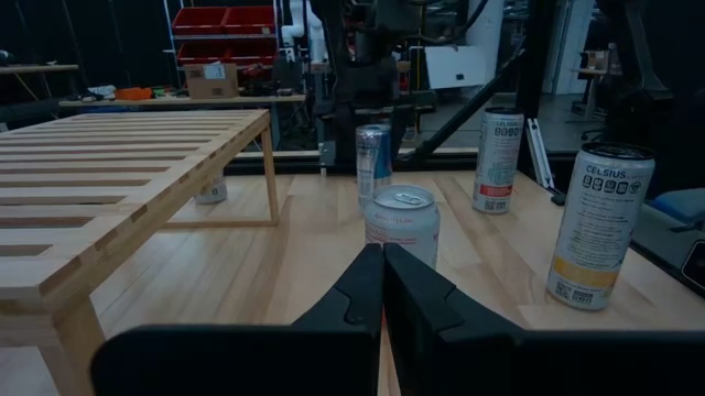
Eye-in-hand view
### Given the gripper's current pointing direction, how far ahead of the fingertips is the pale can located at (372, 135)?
About 40.2 cm

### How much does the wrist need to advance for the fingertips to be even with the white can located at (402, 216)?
About 16.8 cm

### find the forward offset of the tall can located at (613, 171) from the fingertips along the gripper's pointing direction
About 18.9 cm

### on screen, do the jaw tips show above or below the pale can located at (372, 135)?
Below

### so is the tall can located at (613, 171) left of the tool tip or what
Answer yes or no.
No

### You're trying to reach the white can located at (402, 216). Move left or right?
Right

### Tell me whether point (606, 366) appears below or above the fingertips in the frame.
Below

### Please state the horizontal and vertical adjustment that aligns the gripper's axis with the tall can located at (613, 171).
Right 20.4 cm, down 2.1 cm

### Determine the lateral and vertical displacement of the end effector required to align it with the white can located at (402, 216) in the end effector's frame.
Right 2.7 cm, down 5.3 cm

